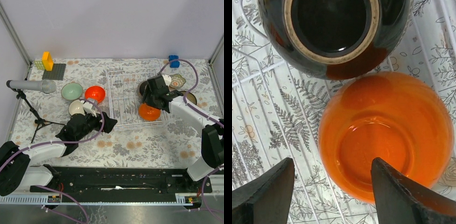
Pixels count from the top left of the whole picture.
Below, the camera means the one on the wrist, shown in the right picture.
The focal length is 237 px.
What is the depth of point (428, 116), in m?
0.153
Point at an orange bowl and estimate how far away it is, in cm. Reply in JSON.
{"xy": [394, 125], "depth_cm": 15.2}
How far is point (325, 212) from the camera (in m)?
0.278
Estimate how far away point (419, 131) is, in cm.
15.2
